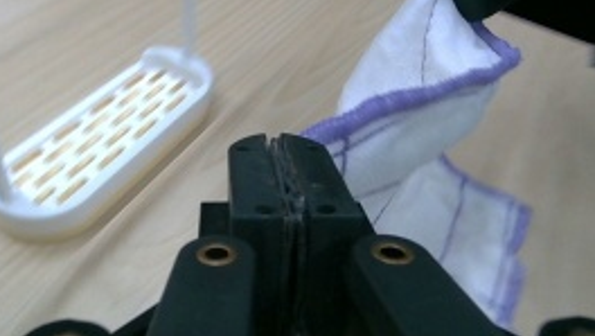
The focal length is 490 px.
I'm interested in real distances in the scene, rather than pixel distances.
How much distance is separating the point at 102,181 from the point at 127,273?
5.1 cm

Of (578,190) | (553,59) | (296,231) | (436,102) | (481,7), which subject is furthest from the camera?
(553,59)

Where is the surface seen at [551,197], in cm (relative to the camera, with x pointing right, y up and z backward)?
(16.8, -1.9, -35.3)

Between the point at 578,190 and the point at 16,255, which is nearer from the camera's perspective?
the point at 16,255

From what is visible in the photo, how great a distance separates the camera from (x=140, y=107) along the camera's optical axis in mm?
315

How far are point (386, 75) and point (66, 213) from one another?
170mm

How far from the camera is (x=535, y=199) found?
1.144 feet

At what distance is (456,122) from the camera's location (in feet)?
0.699

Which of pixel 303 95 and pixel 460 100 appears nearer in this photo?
pixel 460 100

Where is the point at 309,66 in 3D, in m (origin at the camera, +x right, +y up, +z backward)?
(0.009, 0.083, -0.399)

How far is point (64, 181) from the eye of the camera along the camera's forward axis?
0.263 metres

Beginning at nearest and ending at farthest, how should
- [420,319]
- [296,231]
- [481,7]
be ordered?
1. [420,319]
2. [296,231]
3. [481,7]

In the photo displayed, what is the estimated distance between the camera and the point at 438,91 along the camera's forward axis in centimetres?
20.5

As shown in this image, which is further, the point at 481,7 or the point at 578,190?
the point at 578,190

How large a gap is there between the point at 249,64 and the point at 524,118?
220 mm

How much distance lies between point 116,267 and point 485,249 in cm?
21.5

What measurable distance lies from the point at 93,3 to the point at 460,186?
33.1 cm

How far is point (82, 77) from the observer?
1.114ft

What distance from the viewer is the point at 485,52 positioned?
227 millimetres

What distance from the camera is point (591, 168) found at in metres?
0.380

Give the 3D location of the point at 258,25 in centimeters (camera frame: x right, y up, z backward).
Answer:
(-3.5, 12.5, -42.5)

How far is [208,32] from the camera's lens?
405 mm

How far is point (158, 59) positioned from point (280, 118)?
0.318 ft
